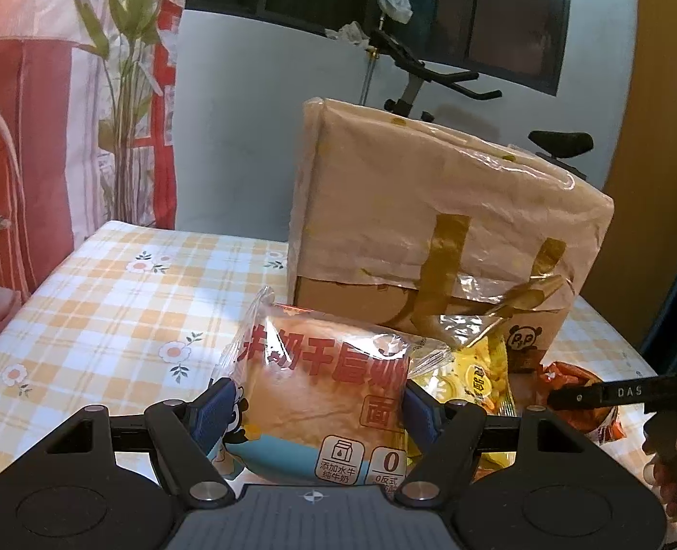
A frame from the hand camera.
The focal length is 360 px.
further back: pixel (281, 183) or pixel (333, 472): pixel (281, 183)
measured depth of pixel (385, 187): 24.8 cm
deeper of pixel (35, 436) and pixel (242, 223): pixel (242, 223)
